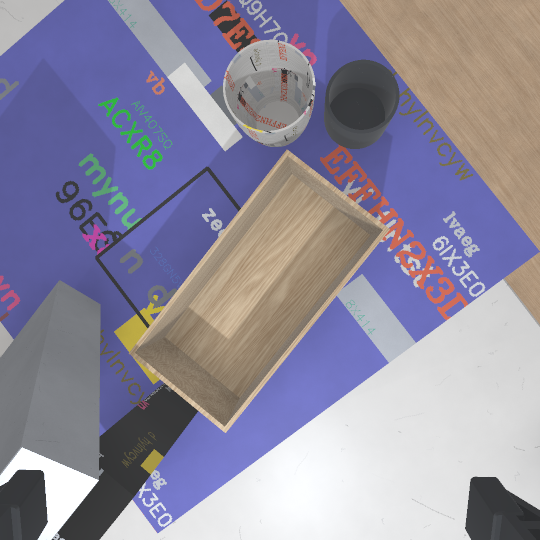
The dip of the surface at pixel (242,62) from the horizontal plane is 89 deg.
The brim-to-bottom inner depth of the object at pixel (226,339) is 8cm.
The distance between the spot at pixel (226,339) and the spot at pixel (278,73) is 24cm.
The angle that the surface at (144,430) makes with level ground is 90 deg.
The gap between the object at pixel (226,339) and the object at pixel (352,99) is 4cm.
